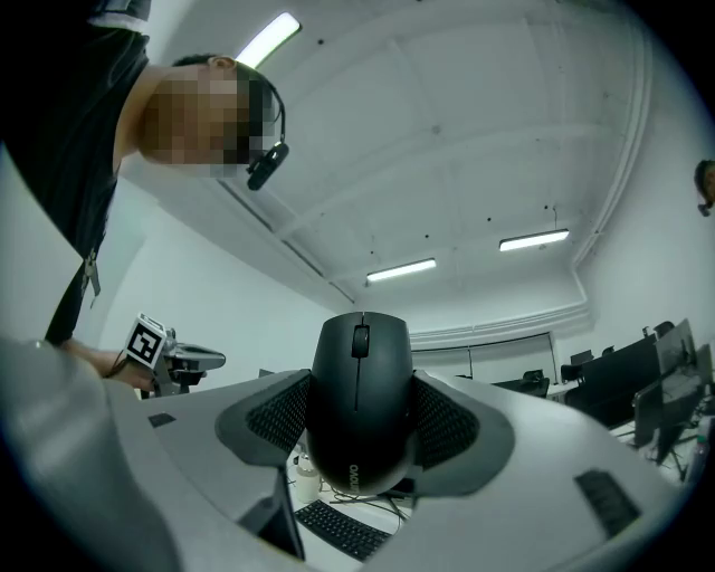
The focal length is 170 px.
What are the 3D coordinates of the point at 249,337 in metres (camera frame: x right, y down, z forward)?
(-1.578, 0.708, 2.076)

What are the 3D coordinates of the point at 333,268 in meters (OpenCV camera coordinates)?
(-0.669, -0.450, 3.942)

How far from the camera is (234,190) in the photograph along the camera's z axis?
2.241 metres

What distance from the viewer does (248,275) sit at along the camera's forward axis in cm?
230.2

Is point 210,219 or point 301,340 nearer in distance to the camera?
point 210,219

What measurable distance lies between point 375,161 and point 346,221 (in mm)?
1116

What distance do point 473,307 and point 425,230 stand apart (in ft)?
6.367

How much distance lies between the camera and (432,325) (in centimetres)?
351.7

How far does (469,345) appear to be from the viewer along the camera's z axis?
3.271 m

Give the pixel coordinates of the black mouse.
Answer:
(359, 391)

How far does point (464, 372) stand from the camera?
10.232 ft

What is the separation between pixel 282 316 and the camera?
104.94 inches

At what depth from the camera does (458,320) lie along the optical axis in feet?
10.705

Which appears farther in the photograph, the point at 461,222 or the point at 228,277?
the point at 461,222

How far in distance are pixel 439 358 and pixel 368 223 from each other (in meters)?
3.276

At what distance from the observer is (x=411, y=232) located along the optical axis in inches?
110.93

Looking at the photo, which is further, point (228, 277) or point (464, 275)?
point (464, 275)

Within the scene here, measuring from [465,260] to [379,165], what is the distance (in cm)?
246.1
